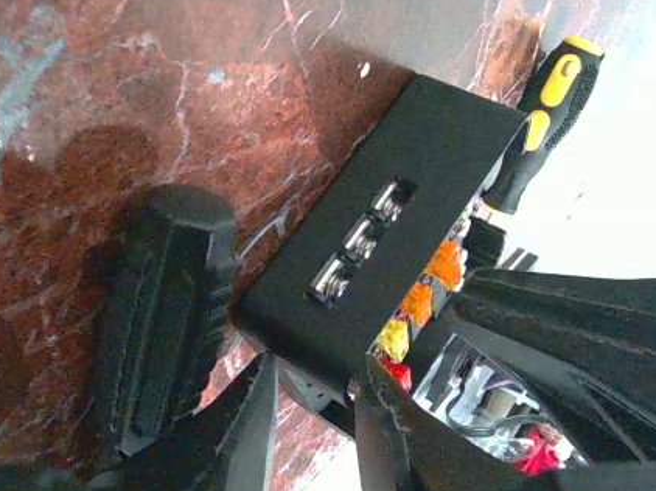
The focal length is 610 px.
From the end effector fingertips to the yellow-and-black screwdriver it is 7.3 inches.
